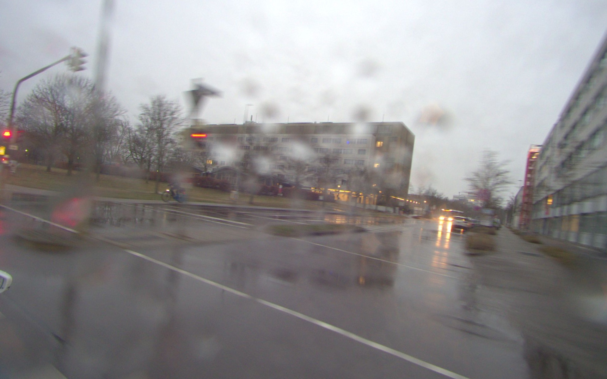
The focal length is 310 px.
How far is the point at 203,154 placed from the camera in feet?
28.0

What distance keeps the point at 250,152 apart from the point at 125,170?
47239 millimetres

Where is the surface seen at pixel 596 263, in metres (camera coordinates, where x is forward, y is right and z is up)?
(10.89, 10.18, -2.20)

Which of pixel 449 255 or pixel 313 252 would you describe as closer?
pixel 313 252

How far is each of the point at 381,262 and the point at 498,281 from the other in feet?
10.5

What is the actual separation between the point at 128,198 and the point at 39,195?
5.23m

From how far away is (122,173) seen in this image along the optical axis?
67821 millimetres

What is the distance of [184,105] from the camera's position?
8.42 meters

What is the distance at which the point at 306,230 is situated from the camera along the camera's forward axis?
13164 mm

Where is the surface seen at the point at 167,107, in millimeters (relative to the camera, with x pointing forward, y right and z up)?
(28386, -12511, 7915)

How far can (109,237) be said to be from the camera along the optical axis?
7.42 m

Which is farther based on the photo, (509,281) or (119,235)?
(509,281)

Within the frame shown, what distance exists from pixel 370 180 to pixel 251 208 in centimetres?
4019

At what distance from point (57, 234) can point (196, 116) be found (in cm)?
416

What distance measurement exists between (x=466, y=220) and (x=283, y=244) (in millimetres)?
33441

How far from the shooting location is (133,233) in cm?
813

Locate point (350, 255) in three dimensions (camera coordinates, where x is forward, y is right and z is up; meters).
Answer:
(9.58, 1.39, -1.72)

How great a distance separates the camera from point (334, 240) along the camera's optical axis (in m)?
12.7

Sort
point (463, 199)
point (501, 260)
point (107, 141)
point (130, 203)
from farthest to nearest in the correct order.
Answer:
point (107, 141) > point (130, 203) > point (463, 199) > point (501, 260)

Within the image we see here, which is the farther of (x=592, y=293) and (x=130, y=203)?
(x=130, y=203)

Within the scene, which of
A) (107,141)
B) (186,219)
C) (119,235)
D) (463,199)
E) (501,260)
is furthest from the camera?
(107,141)

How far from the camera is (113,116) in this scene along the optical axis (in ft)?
113

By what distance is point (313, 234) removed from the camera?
1283 cm
